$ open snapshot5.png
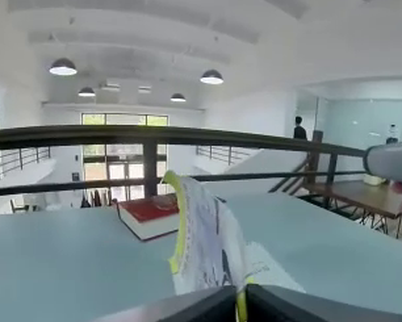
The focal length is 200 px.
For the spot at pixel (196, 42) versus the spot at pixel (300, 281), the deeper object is the spot at pixel (196, 42).
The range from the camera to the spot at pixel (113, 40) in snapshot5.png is 14.8 ft.
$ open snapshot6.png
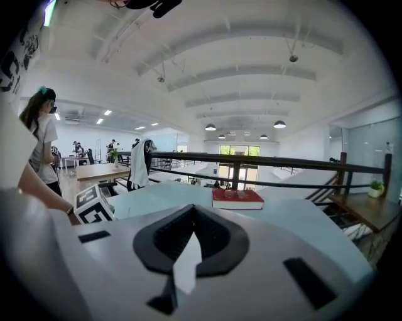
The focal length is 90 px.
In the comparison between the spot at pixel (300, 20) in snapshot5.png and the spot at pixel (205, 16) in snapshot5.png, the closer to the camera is the spot at pixel (300, 20) in snapshot5.png.
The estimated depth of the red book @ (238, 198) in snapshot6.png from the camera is 1.6 ft.
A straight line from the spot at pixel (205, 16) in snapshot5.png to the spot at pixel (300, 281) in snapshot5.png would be 16.1 ft long.
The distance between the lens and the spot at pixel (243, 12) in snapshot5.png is 11.7 ft.
